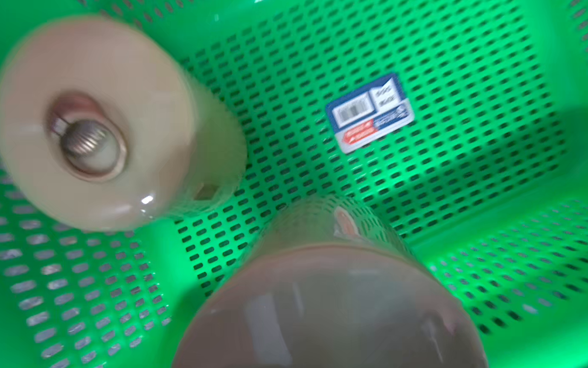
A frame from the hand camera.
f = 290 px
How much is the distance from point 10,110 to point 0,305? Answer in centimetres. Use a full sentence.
Point 0,305 lies at a distance from point 10,110 of about 7.4 centimetres.
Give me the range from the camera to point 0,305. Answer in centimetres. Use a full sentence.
Seen from the camera, point 0,305 lies at a depth of 13.1 centimetres.
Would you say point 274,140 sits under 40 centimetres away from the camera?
Yes
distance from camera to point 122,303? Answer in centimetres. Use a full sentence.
Point 122,303 has a depth from the camera of 17.4 centimetres.
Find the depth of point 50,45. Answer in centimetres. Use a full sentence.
From the look of it, point 50,45 is 12.8 centimetres from the camera.
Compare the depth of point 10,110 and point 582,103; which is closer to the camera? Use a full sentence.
When point 10,110 and point 582,103 are compared by distance to the camera, the closer is point 10,110.
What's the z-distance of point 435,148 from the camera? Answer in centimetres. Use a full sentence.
The camera is separated from point 435,148 by 19.4 centimetres.
